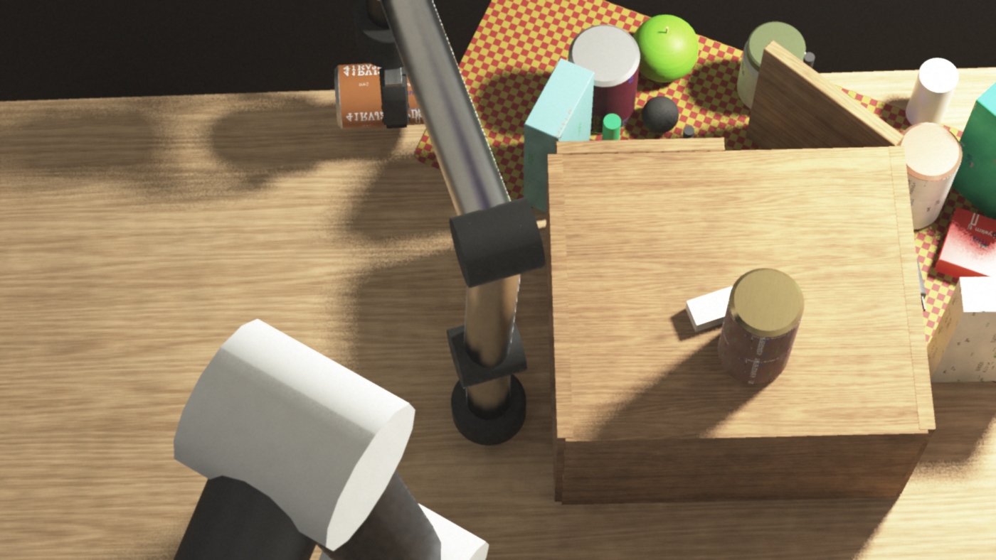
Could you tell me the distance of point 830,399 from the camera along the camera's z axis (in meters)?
1.939

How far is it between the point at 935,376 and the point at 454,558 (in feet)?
1.926

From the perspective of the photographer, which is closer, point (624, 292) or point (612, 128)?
point (624, 292)

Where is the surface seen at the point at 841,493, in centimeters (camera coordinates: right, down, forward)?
(33.9, 21.1, 208.2)

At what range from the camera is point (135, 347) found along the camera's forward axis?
217.1cm

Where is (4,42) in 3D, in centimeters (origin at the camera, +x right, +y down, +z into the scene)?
(-65.2, -31.4, 279.0)

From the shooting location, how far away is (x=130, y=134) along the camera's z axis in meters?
2.272

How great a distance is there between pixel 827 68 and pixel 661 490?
41.13 inches

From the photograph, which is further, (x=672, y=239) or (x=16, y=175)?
(x=16, y=175)

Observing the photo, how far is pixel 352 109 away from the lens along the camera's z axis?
216.4 centimetres

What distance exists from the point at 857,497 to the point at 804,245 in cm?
27.4

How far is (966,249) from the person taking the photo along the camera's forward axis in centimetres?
217.4

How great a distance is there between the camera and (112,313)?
2187 millimetres

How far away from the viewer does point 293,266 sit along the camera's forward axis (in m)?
2.207

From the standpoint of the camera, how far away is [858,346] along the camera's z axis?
6.429 ft

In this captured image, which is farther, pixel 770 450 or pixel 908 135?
pixel 908 135

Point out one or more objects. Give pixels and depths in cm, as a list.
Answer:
- can (609,70): 217.1 cm
- cylinder (932,92): 218.9 cm

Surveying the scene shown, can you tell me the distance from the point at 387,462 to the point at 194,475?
78.5cm
